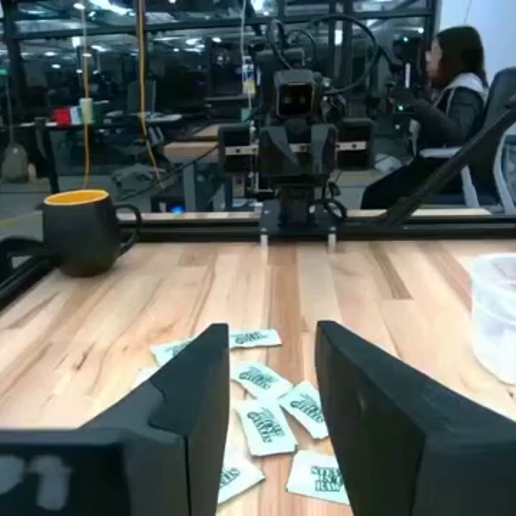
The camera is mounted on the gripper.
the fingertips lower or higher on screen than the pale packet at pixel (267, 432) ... higher
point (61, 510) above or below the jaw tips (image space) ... below
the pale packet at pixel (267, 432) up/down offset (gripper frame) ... down 18.0 cm
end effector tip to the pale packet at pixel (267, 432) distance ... 25.7 cm
